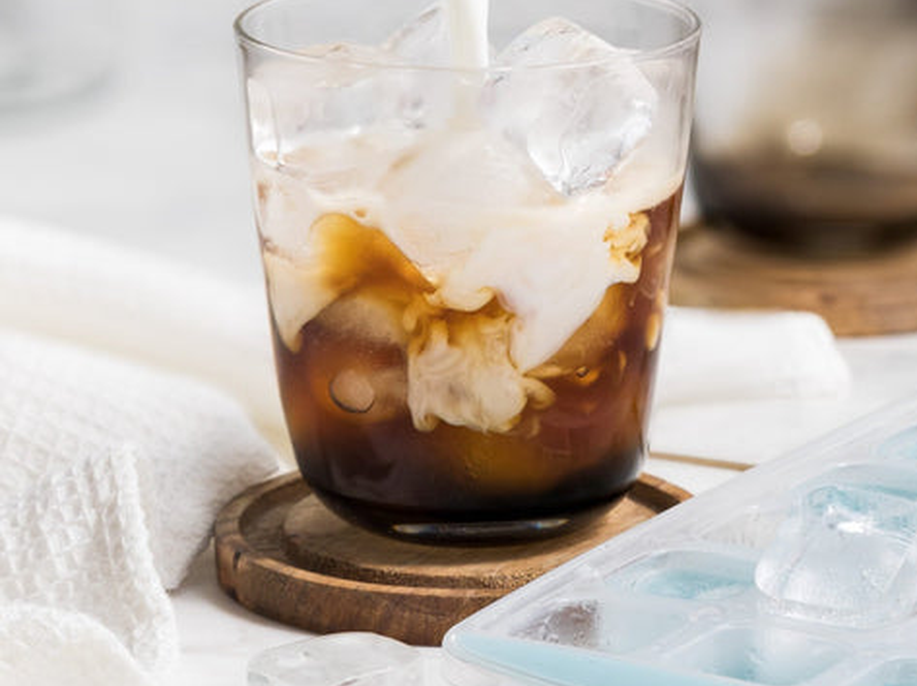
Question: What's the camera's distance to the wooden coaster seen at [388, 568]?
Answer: about 750 mm

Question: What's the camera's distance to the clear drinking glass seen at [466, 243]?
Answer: about 728 mm

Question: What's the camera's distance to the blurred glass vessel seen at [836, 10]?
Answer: about 979 mm

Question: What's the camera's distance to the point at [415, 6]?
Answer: about 785 mm

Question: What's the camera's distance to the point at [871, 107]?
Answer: about 994 mm

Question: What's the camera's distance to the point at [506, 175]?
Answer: about 729 mm

